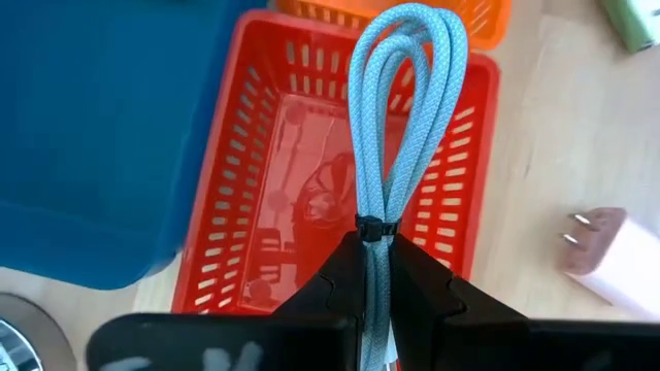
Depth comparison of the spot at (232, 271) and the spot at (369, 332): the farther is the spot at (232, 271).
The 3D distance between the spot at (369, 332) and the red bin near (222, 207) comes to 3.5 in.
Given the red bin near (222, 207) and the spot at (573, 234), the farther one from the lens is the spot at (573, 234).
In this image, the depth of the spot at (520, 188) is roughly 7.5 in.
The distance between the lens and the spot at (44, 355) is 6.6 in.
